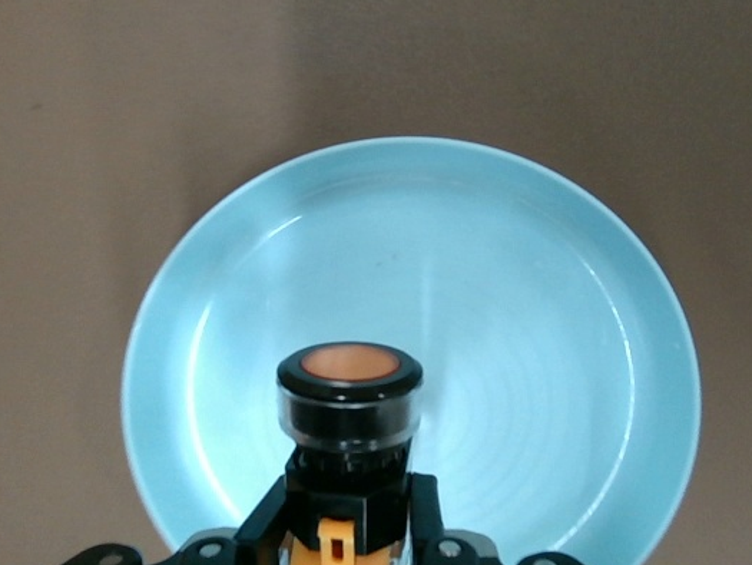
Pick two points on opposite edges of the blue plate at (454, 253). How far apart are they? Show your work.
True size ≈ 17.9 cm
Edges: (133, 328), (698, 376)
Size in the image = sqrt((698 - 133)^2 + (376 - 328)^2) = 567 px
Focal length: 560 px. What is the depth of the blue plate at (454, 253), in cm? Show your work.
Depth = focal length * true size / size in the image = 560 * 17.9 / 567 = 17.7 cm
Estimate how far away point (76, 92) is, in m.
0.175
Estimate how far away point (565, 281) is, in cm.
17.6
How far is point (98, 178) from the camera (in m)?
0.182
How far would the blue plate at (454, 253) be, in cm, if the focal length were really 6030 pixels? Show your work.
Depth = focal length * true size / size in the image = 6030 * 17.9 / 567 = 190.4 cm
